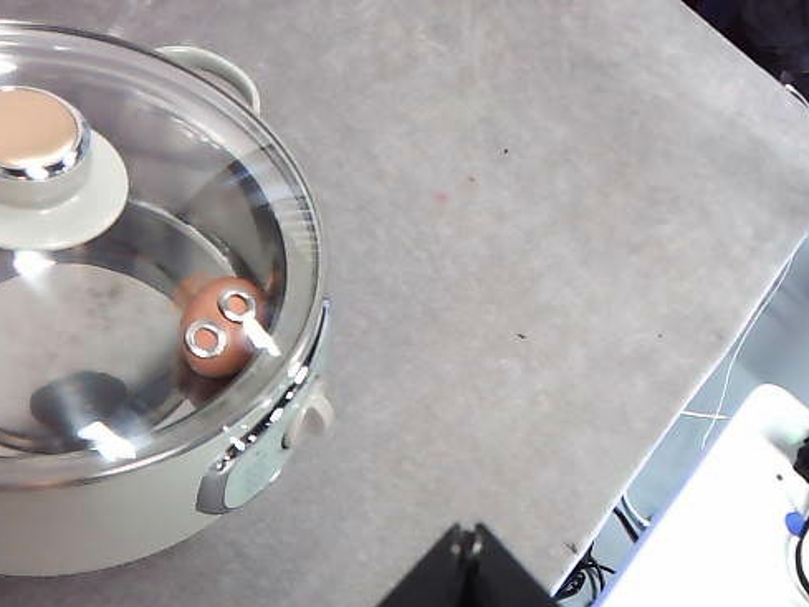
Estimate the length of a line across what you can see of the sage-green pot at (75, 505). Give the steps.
True size: about 26.2 cm
Edges: (129, 42), (129, 563)
Size in pixels = 563 - 42 = 521 px
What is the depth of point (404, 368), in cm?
51.6
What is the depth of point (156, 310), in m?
0.453
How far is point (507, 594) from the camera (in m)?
0.102
